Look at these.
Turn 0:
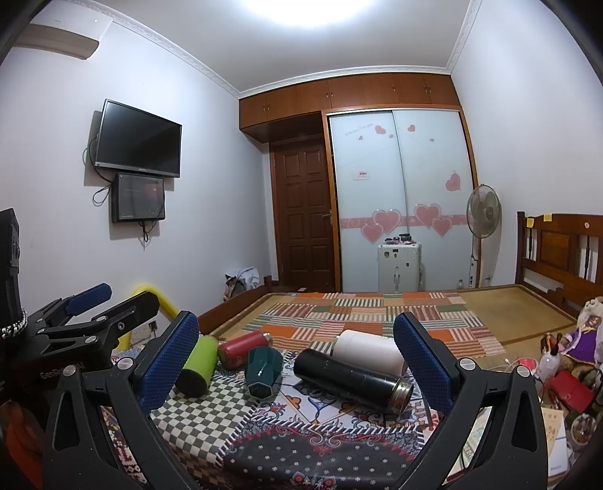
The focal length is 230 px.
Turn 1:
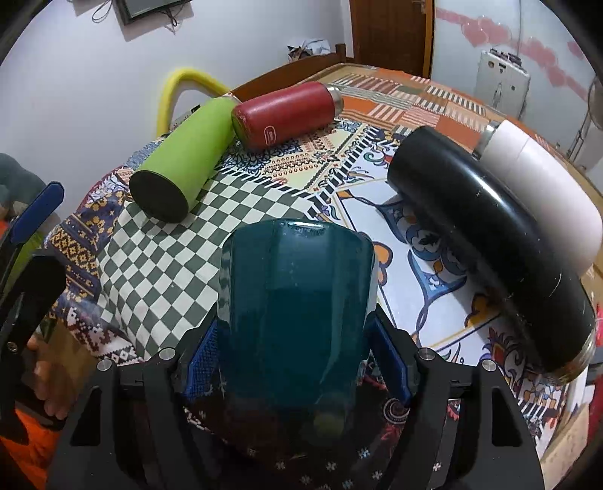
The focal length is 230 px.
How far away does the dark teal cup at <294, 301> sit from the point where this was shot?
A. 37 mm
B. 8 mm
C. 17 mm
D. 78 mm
D
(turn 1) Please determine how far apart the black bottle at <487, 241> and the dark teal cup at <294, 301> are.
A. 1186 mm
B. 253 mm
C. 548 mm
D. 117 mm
D
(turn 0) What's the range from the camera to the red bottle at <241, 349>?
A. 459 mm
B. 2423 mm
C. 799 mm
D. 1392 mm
A
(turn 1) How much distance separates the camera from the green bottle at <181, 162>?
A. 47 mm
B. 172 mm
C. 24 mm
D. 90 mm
B
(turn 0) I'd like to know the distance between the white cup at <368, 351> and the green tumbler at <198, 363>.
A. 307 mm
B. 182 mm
A
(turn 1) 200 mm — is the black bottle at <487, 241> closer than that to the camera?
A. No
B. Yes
B
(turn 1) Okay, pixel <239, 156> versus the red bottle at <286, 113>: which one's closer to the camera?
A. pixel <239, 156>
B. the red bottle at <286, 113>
B
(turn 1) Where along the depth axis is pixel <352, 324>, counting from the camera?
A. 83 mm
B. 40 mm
A
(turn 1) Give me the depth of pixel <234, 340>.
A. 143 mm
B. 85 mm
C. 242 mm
B
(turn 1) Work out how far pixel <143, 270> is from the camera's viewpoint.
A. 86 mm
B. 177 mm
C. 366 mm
B
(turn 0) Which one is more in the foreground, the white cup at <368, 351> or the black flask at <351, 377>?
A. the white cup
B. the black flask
B
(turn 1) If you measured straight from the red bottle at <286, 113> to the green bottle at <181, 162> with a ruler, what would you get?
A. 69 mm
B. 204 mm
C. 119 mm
C
